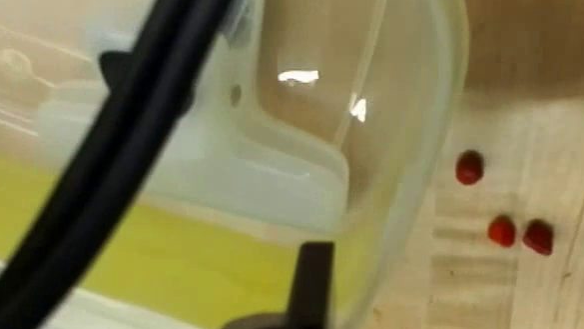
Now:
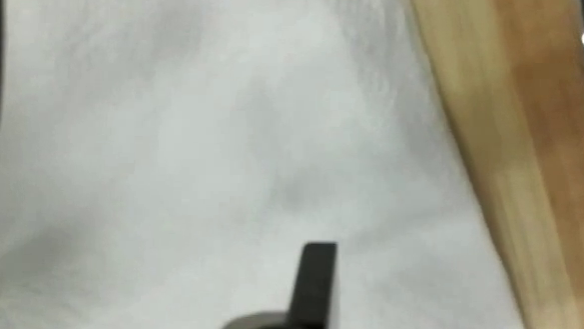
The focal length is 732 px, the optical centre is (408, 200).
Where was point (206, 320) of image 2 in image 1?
out of view
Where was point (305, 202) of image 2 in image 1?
out of view
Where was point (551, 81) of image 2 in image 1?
out of view
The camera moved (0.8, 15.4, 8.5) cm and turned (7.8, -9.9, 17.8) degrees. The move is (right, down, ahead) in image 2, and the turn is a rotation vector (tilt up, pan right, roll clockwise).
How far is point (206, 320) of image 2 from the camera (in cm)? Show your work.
Same point in image 1: out of view, so can't triangulate
Estimated depth ≈ 20.0 cm
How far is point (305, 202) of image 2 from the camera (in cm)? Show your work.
Same point in image 1: out of view, so can't triangulate
Estimated depth ≈ 18.3 cm
